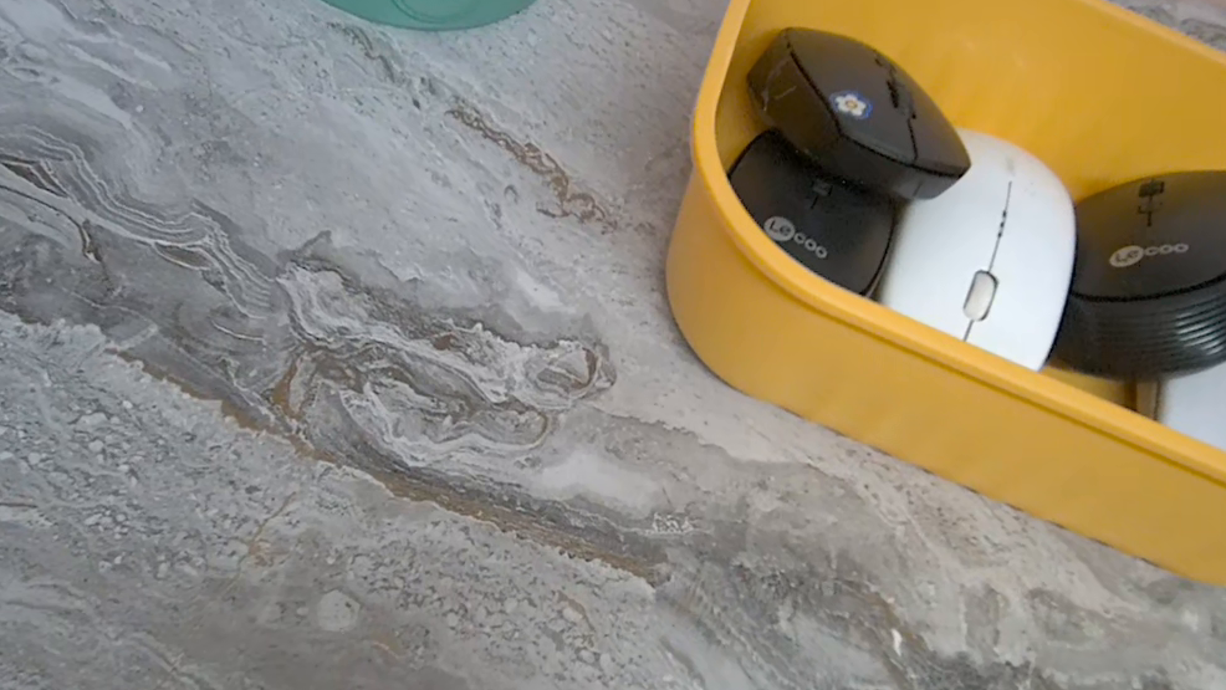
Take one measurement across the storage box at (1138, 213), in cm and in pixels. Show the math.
Physical size ≈ 16.5 cm
Opposite edges: (1015, 505), (1208, 48)
Size in the image = √((1208 − 1015)² + (505 − 48)²) = 496 px
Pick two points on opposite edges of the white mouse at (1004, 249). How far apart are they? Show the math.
Physical size ≈ 5.6 cm
Opposite edges: (906, 208), (1071, 277)
Size in the image = √((1071 − 906)² + (277 − 208)²) = 179 px
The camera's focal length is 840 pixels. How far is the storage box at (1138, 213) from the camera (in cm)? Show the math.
Depth = focal length × physical size ÷ size in the image = 840 × 16.5 ÷ 496 = 27.9 cm
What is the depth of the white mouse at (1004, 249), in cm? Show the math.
Depth = focal length × physical size ÷ size in the image = 840 × 5.6 ÷ 179 = 26.3 cm
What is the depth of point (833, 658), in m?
0.233
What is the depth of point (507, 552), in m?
0.228
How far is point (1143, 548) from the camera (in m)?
0.260
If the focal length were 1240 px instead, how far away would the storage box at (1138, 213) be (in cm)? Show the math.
Depth = focal length × physical size ÷ size in the image = 1240 × 16.5 ÷ 496 = 41.2 cm
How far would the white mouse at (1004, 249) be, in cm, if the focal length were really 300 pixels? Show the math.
Depth = focal length × physical size ÷ size in the image = 300 × 5.6 ÷ 179 = 9.4 cm
